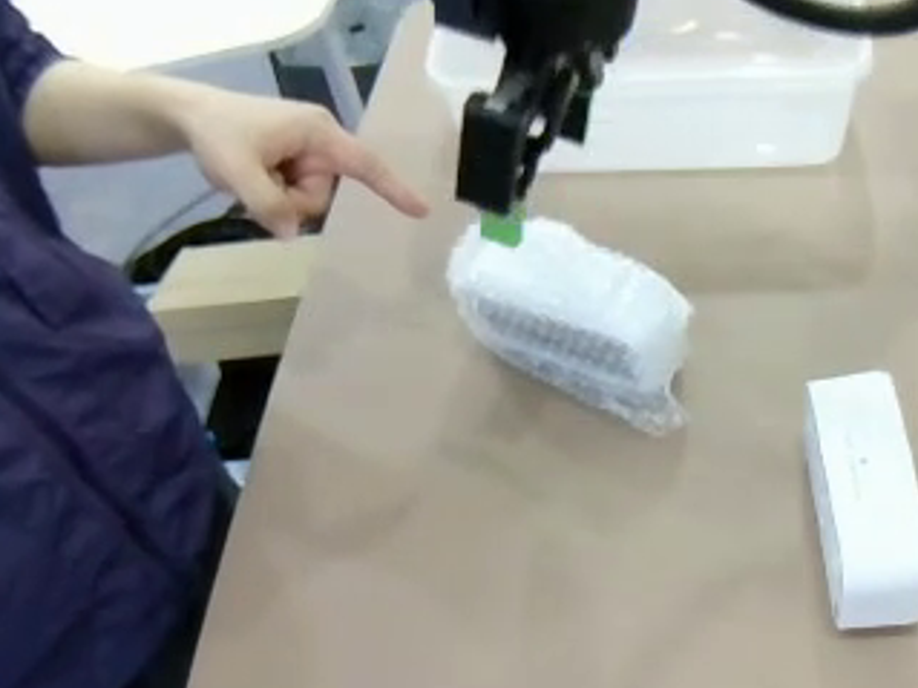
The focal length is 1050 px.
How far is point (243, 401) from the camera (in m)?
1.847
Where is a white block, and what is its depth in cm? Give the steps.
Position in the image: (864, 479)
Edge pixels: (850, 378), (890, 626)
Size in pixels = sqrt((890 - 850)^2 + (626 - 378)^2) = 251 px
Actual size: about 13.7 cm
Distance = focal length * actual size / size in pixels = 1050 * 13.7 / 251 = 57.3 cm
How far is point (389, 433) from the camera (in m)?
0.668
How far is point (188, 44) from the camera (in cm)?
101.2
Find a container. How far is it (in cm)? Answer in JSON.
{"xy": [717, 87], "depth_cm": 69.4}
